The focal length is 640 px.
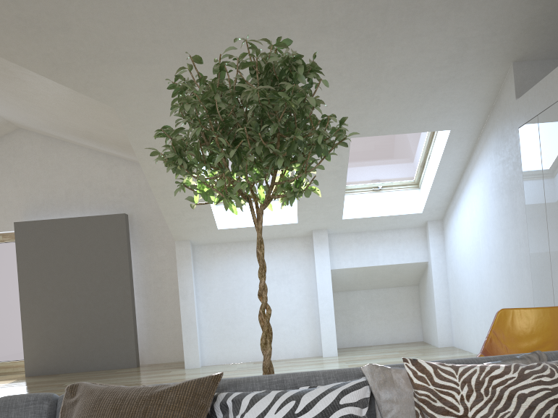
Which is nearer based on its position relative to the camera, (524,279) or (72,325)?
(524,279)

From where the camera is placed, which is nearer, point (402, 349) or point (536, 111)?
point (536, 111)

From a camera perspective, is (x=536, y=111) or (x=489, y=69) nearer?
(x=536, y=111)

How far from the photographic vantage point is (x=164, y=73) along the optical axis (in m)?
5.76

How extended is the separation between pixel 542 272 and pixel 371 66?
234 cm

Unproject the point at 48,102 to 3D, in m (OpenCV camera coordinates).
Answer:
(-2.40, -1.10, 6.92)

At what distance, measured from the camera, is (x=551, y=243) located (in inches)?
205

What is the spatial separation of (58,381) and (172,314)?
193 cm

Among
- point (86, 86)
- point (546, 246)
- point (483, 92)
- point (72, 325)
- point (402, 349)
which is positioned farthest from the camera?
point (72, 325)

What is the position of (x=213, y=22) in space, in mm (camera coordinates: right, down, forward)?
(-517, -1468, 5275)

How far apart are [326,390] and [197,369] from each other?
21.4ft

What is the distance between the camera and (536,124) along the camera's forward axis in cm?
543

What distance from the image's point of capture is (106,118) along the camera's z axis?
6836 mm

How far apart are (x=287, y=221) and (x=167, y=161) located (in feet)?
19.7

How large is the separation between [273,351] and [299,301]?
30.1 inches

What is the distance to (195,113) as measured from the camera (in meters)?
2.71

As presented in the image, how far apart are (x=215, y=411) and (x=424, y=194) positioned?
6550 millimetres

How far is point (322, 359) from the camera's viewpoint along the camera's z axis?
26.9 ft

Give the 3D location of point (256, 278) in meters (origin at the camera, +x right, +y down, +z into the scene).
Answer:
(-0.31, 0.95, 8.76)

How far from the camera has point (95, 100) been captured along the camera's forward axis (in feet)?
19.8

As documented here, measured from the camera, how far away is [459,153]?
23.7 feet

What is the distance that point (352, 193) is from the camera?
8466mm

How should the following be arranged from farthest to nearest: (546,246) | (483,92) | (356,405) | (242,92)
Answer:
(483,92)
(546,246)
(242,92)
(356,405)
